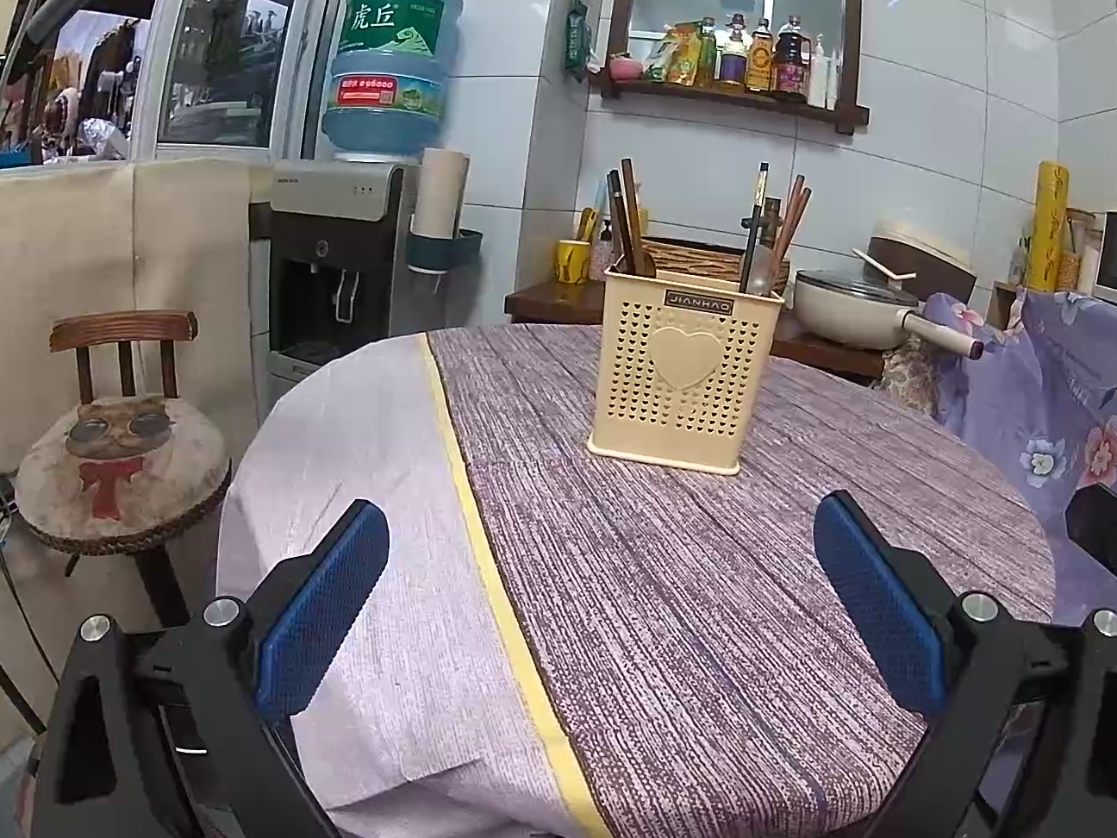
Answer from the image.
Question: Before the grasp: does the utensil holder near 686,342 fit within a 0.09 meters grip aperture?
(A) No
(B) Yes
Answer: (A)

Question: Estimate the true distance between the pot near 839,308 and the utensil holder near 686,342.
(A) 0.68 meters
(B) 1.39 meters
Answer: (A)

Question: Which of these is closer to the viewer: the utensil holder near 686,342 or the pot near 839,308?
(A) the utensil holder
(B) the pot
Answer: (A)

